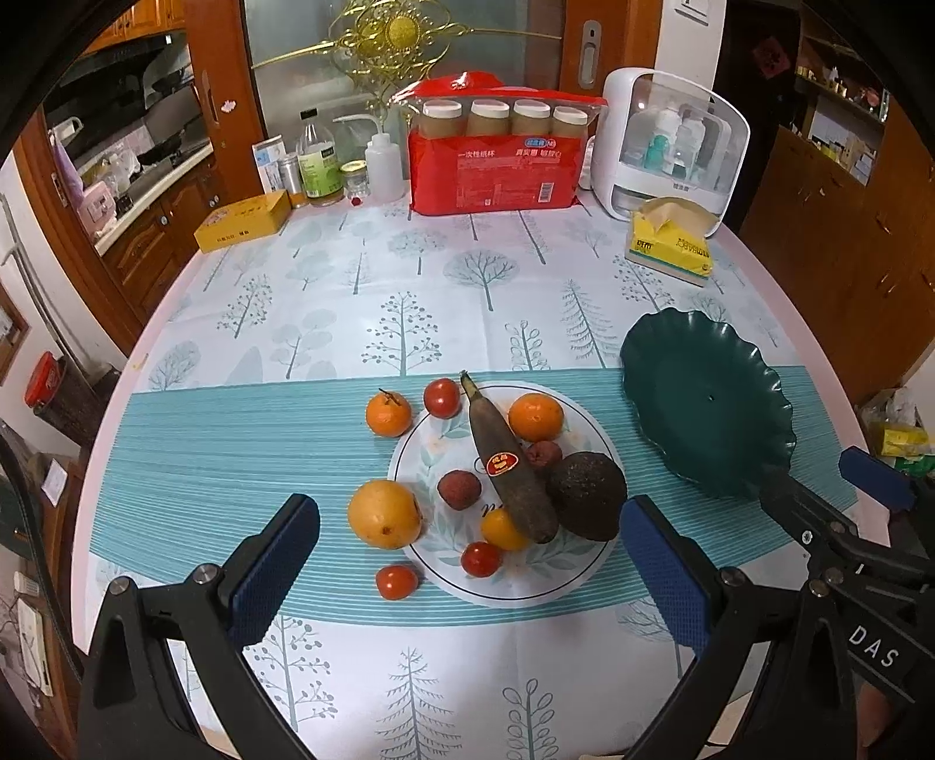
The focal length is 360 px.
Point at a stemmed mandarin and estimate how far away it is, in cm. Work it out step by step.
Position in the image: (389, 414)
Edge pixels: (365, 409), (413, 419)
Size in the image = √((413 − 365)² + (419 − 409)²) = 49 px
Real size ≈ 4.2 cm
Depth = focal length × real size / size in the image = 360 × 4.2 / 49 = 30.9 cm
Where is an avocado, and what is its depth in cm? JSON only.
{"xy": [588, 494], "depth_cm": 23.1}
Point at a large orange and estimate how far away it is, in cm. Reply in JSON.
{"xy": [384, 513], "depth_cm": 22.9}
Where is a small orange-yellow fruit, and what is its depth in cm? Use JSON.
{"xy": [501, 531], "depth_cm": 24.3}
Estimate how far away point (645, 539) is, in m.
0.089
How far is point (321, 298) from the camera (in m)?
0.419
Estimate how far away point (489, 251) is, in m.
0.470
